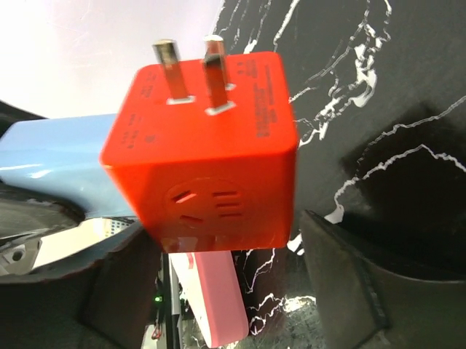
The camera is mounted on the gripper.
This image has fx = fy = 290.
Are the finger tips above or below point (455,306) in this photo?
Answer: above
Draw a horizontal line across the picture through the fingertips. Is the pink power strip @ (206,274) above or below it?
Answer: below
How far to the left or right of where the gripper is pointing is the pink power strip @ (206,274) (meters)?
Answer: left 0.020 meters
